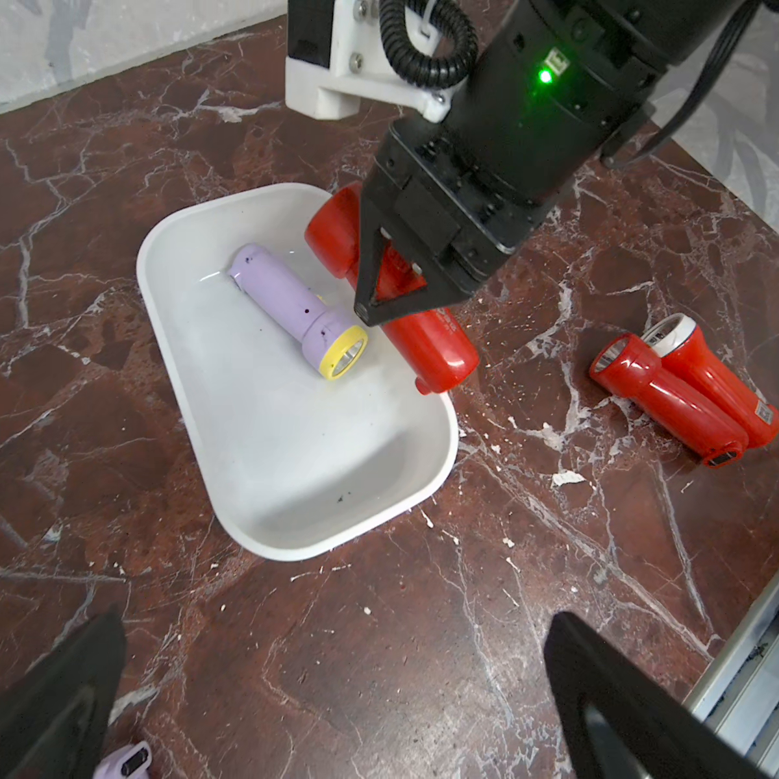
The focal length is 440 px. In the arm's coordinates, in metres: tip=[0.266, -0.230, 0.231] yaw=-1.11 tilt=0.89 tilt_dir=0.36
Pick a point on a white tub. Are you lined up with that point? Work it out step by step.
White tub: at (321, 546)
Where the gripper would land if it went straight down: (293, 605)
Error right in the picture ≈ 0.012 m
Error up in the picture ≈ 0.031 m
Picture right, in the arm's axes = (cos(yaw), sin(yaw)) = (cos(-1.11), sin(-1.11)) = (0.445, -0.896)
Picture up, in the arm's axes = (-sin(yaw), cos(yaw)) = (0.896, 0.445)
Move = error right × picture right + error up × picture up = 0.012 × (0.445, -0.896) + 0.031 × (0.896, 0.445) = (0.033, 0.003) m
Target = tip + move = (0.266, -0.230) + (0.033, 0.003) = (0.299, -0.227) m
Length of the move = √(0.033² + 0.003²) = 0.033 m
Lined up (within 0.02 m)? 0.033 ≥ 0.02, so no
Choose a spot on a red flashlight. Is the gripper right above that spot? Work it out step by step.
Red flashlight: at (435, 344)
Where the gripper would land if it went straight down: (293, 605)
Error right in the picture ≈ 0.071 m
Error up in the picture ≈ 0.127 m
Picture right, in the arm's axes = (cos(yaw), sin(yaw)) = (cos(-1.11), sin(-1.11)) = (0.445, -0.896)
Picture up, in the arm's axes = (-sin(yaw), cos(yaw)) = (0.896, 0.445)
Move = error right × picture right + error up × picture up = 0.071 × (0.445, -0.896) + 0.127 × (0.896, 0.445) = (0.145, -0.007) m
Target = tip + move = (0.266, -0.230) + (0.145, -0.007) = (0.411, -0.237) m
Length of the move = √(0.145² + (-0.007)²) = 0.145 m
Lined up (within 0.02 m)? 0.145 ≥ 0.02, so no
